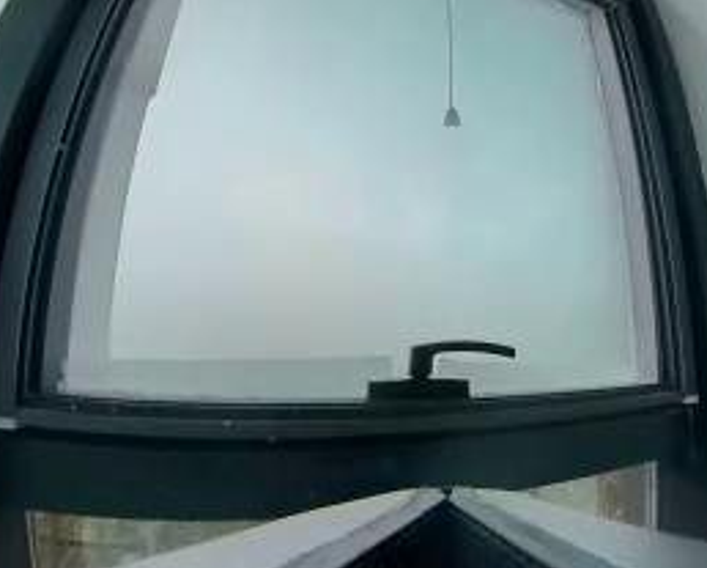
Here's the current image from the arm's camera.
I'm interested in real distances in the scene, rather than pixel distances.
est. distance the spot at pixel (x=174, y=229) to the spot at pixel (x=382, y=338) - 26.6 centimeters
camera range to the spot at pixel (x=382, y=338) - 48.1 centimeters
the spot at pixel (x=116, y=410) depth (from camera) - 35.5 centimeters
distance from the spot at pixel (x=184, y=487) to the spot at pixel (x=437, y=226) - 40.7 centimeters
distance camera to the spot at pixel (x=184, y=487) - 34.9 centimeters
